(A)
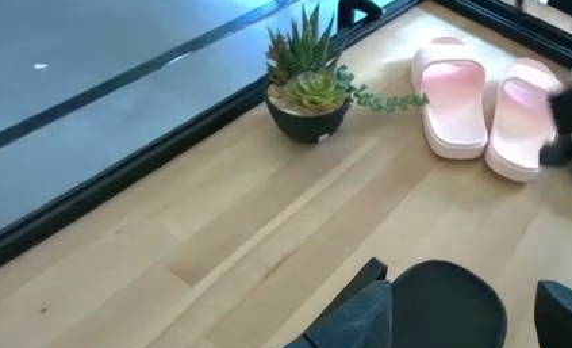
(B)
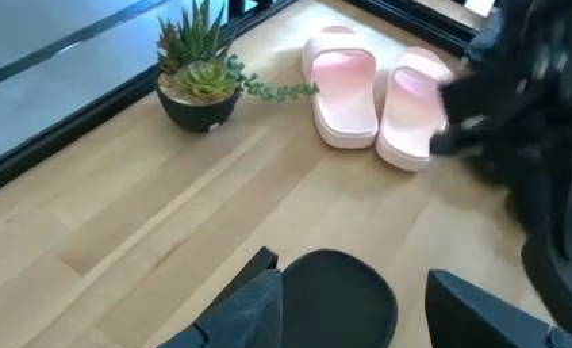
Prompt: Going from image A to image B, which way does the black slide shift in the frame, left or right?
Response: left

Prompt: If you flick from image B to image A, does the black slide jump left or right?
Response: right

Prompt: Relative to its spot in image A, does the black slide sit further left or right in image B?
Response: left

